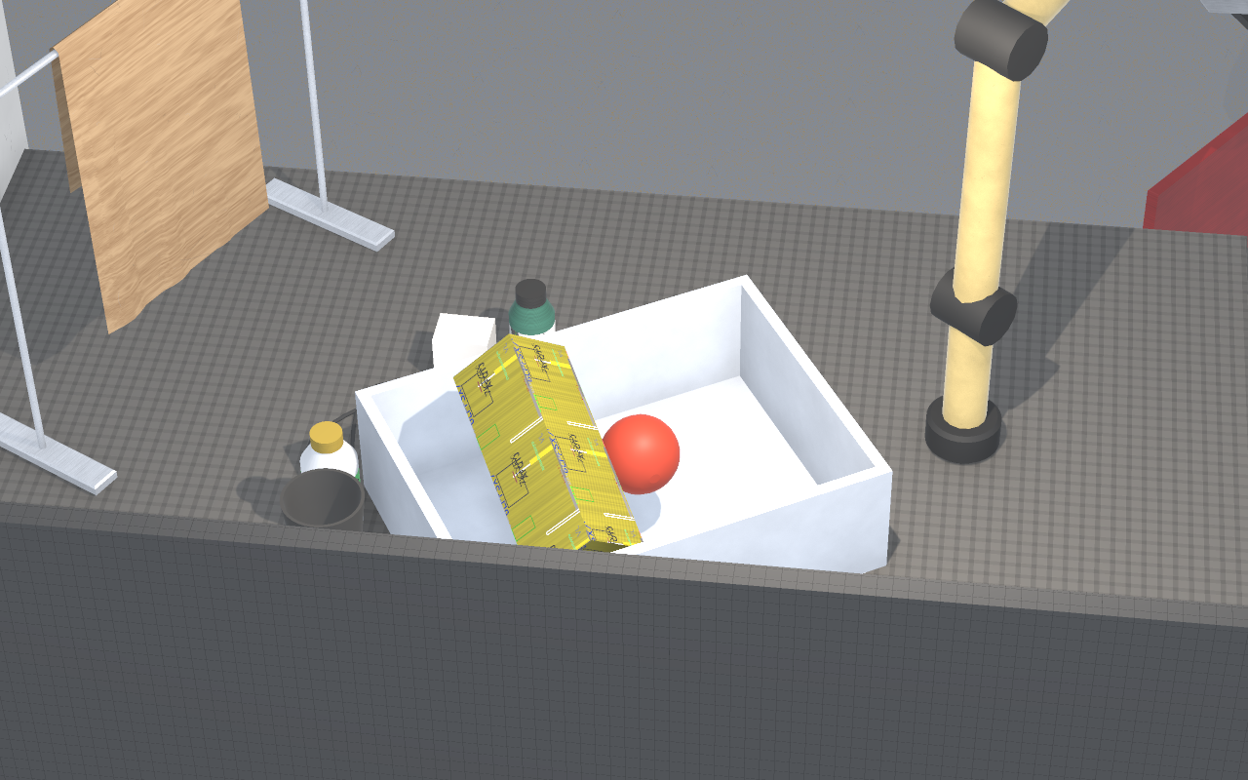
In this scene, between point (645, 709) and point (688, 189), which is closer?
point (645, 709)

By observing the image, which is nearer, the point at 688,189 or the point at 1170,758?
the point at 1170,758

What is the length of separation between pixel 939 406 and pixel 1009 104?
0.378 m

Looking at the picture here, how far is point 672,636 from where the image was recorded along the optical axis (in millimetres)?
2096

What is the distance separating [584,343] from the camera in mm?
2848

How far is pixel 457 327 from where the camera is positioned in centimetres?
294.3

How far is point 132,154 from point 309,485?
1.184 ft

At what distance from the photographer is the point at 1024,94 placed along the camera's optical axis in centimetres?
477.4

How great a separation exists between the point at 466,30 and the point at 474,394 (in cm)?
229.7

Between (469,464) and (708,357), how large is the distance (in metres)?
0.257

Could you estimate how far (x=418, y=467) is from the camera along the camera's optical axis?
9.382 ft

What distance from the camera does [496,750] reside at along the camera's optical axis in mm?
2202

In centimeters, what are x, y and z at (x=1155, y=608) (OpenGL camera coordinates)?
(35.8, -14.7, -203.2)

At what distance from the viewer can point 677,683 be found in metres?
2.129

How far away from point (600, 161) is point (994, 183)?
80.19 inches

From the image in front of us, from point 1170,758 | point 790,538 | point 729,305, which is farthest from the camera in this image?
point 729,305

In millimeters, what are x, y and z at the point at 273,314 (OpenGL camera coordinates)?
(-354, 76, -3046)

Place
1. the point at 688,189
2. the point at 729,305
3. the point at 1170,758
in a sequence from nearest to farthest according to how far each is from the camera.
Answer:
the point at 1170,758
the point at 729,305
the point at 688,189

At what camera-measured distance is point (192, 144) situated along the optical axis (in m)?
2.889

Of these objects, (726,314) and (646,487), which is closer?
(646,487)

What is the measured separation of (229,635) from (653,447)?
2.112 feet

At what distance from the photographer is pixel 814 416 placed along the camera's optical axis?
2804mm

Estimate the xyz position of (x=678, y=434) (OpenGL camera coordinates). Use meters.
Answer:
(0.052, -0.043, -2.903)
